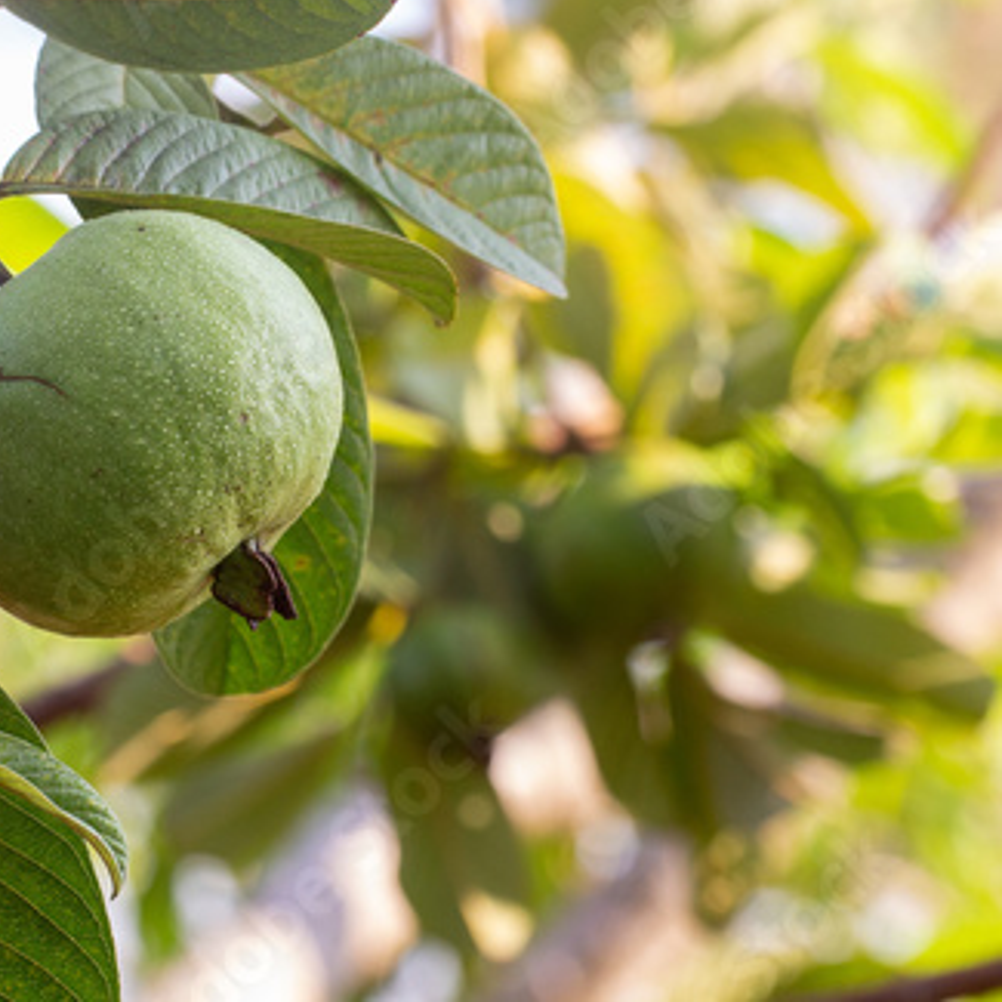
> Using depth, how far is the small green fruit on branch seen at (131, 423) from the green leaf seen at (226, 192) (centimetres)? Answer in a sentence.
Between the small green fruit on branch seen at (131, 423) and the green leaf seen at (226, 192), the distance is 4.9 cm.
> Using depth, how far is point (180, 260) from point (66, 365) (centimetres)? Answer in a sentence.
Between point (180, 260) and point (66, 365), the distance is 2.5 cm.
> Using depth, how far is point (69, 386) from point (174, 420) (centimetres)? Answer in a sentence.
Between point (69, 386) and point (174, 420), the distance is 1.7 cm.
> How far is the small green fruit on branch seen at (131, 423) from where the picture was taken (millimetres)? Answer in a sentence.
The depth of the small green fruit on branch seen at (131, 423) is 343 mm.
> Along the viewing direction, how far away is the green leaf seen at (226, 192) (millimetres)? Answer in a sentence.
The distance from the camera to the green leaf seen at (226, 192) is 369 mm.
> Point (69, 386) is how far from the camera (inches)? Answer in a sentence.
The depth of point (69, 386) is 13.6 in.
